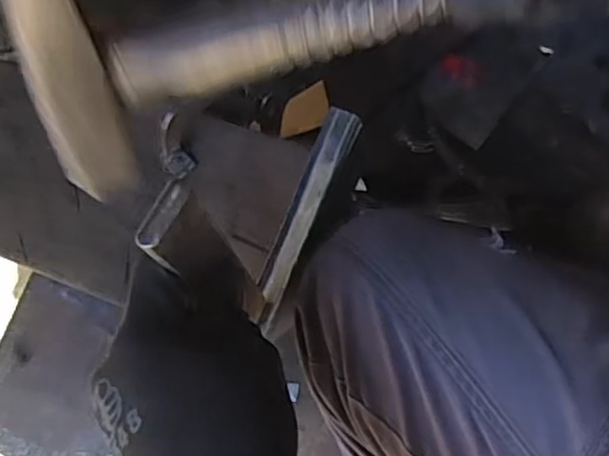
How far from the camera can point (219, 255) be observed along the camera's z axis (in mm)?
360

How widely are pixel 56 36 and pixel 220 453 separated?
0.177 m

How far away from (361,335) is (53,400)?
0.245 meters

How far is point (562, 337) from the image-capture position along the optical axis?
349mm

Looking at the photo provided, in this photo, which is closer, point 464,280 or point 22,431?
point 464,280

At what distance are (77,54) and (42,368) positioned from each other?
38.4cm

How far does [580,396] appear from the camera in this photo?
330mm

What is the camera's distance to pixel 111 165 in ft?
0.717

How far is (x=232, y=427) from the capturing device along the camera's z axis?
0.278 m

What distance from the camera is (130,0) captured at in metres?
0.786

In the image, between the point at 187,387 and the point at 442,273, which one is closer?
the point at 187,387

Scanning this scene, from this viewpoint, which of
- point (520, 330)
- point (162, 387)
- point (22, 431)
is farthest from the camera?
point (22, 431)

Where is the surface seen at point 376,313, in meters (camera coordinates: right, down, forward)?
(0.045, 0.053, 0.392)

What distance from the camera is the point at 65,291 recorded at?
508 millimetres

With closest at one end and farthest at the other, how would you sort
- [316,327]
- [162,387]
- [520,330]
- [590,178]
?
[162,387] → [520,330] → [316,327] → [590,178]

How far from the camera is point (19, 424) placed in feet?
1.592

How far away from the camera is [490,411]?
1.142 ft

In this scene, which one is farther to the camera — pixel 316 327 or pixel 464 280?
pixel 316 327

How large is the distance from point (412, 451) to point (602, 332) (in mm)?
129

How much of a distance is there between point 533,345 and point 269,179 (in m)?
0.223

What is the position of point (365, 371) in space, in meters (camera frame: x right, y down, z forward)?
(0.038, 0.089, 0.396)

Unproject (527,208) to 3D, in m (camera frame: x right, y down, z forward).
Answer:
(0.270, -0.024, 0.762)
